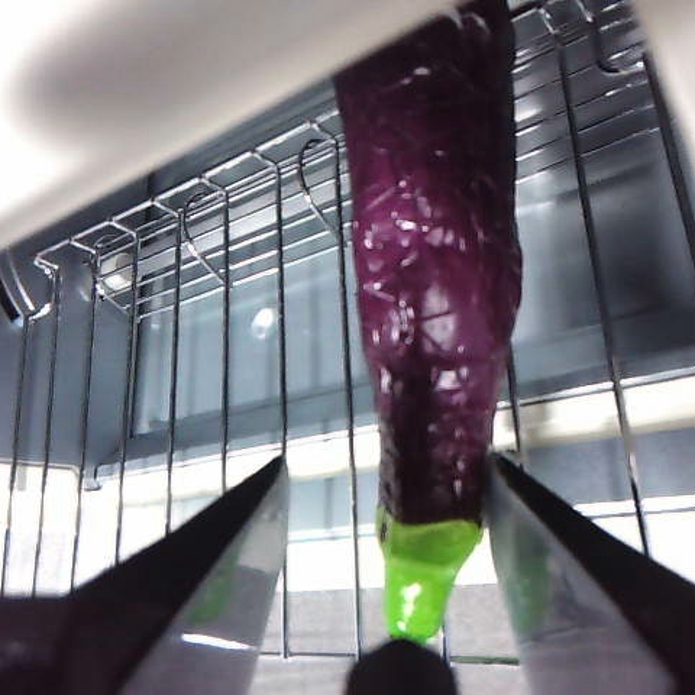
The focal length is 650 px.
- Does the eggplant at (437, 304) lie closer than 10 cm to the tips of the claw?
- Yes.
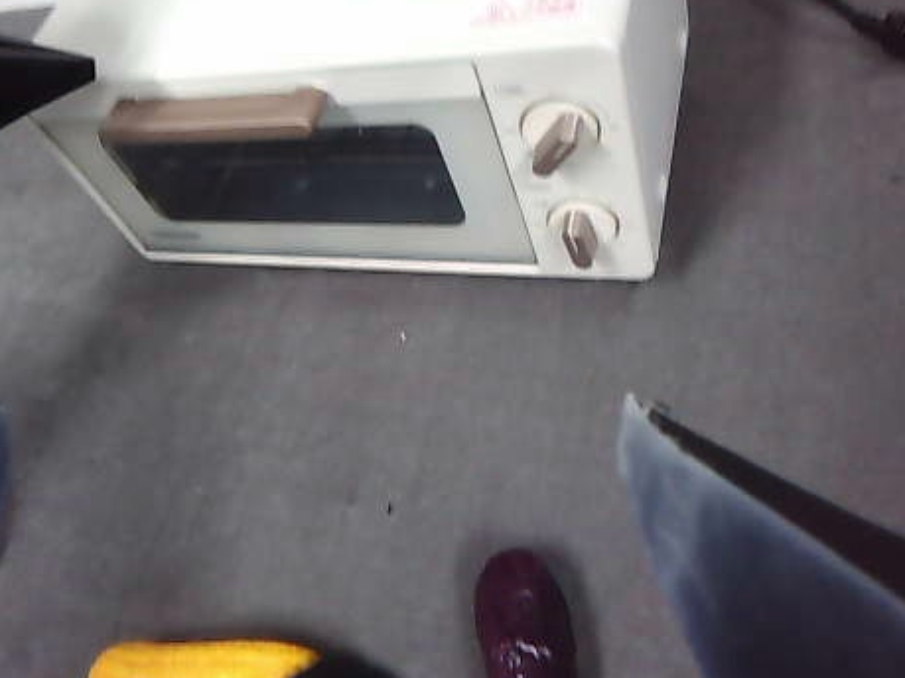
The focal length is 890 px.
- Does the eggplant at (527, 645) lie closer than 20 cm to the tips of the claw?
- No.
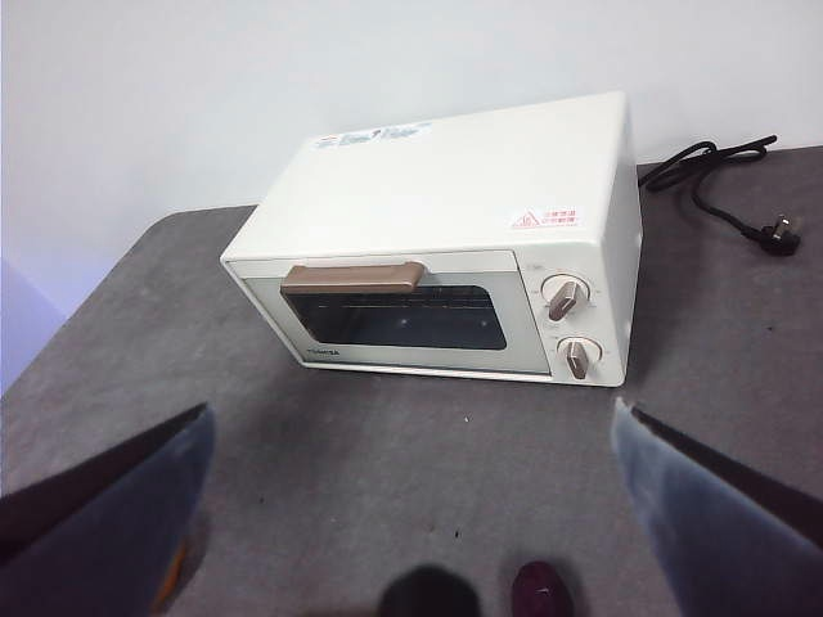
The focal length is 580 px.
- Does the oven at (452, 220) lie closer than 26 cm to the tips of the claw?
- No.
